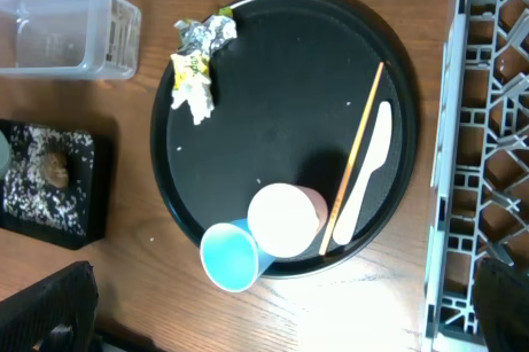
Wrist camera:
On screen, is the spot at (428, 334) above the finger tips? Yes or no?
no
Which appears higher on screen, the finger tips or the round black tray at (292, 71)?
the round black tray at (292, 71)
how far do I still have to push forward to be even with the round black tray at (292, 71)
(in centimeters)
40.7 cm
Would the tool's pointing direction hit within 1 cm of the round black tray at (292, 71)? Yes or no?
no
